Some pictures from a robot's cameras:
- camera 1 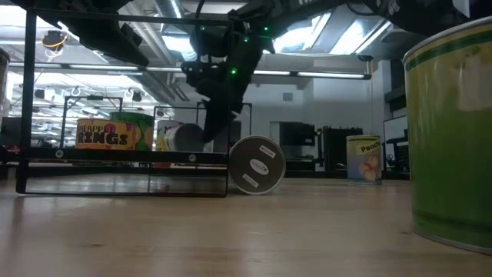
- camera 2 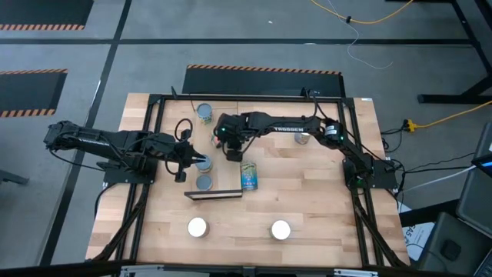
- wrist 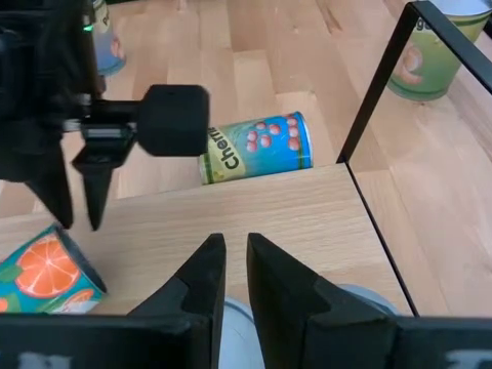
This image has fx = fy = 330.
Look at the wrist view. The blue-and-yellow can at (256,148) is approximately 5.2 cm in width.
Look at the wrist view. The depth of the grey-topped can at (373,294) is 18.9 cm.
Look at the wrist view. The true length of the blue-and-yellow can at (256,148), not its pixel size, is 9.4 cm.
